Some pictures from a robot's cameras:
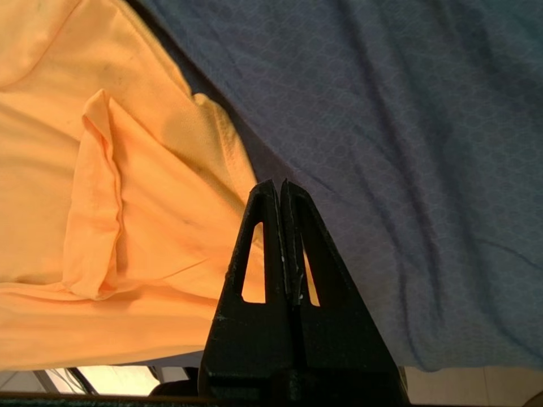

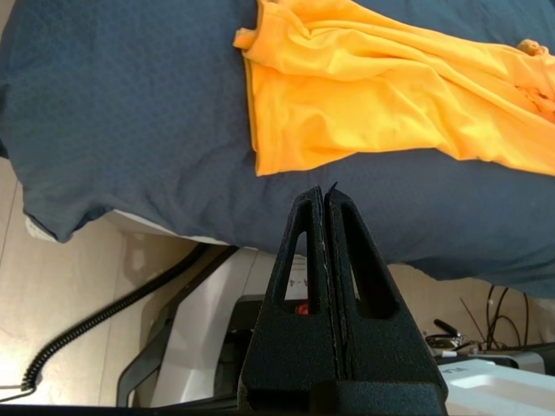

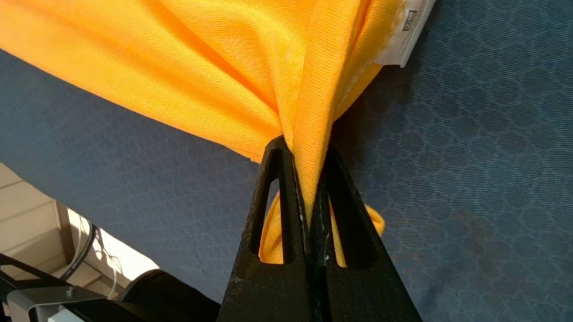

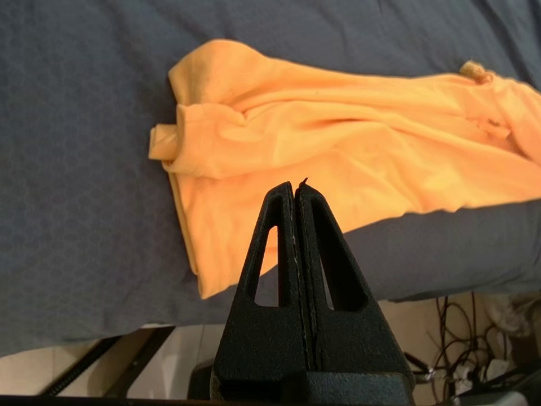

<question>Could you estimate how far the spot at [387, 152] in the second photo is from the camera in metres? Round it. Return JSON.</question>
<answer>{"estimate_m": 0.38}</answer>
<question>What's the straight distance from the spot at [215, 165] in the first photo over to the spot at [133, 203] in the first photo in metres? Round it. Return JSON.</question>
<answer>{"estimate_m": 0.07}</answer>
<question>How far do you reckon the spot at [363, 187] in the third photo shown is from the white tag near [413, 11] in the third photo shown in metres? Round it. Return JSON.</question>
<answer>{"estimate_m": 0.06}</answer>
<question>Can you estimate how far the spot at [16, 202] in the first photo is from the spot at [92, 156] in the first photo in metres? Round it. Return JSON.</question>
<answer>{"estimate_m": 0.10}</answer>
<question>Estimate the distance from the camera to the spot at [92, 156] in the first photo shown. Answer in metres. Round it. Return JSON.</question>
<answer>{"estimate_m": 0.23}</answer>
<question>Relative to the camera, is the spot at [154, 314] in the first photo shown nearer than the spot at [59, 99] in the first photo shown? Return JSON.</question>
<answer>{"estimate": false}</answer>
